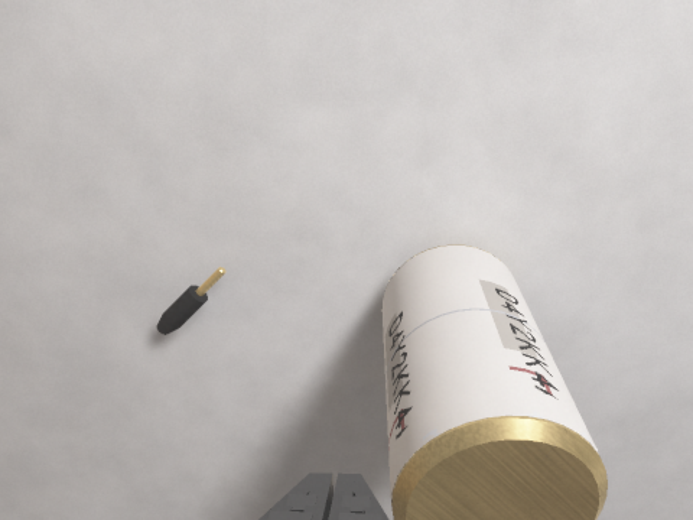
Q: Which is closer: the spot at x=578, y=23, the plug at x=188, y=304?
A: spot at x=578, y=23
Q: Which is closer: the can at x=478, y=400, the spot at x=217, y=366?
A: can at x=478, y=400
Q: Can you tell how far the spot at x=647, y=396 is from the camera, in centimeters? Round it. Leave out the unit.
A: 30
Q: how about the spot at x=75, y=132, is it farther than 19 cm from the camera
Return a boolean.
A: True
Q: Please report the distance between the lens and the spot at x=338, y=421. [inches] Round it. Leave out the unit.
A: 12
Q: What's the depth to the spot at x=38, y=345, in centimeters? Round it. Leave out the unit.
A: 29
